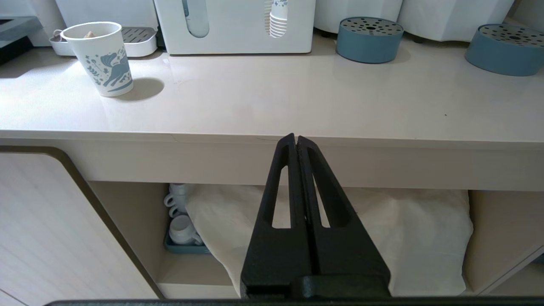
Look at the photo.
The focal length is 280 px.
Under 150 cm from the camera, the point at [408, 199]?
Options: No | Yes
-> Yes
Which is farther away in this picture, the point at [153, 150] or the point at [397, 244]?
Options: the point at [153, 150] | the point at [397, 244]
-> the point at [397, 244]
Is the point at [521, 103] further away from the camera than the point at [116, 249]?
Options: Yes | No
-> No
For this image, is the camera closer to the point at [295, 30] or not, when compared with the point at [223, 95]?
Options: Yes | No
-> No
